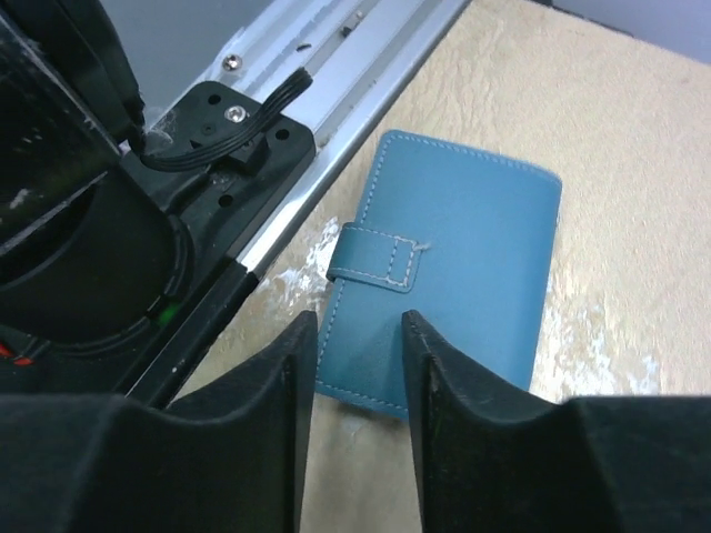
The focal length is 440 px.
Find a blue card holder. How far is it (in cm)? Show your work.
Position in the image: (448, 241)
Opposite edges: (330, 262), (543, 298)
Apparent size = √((543 - 330)² + (298 - 262)²) = 216 px
Actual size ≈ 7.5 cm
Depth = focal length · actual size / apparent size = 440 · 7.5 / 216 = 15.3 cm
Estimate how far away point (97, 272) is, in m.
0.127
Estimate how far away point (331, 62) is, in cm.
22.2
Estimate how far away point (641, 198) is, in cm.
18.9
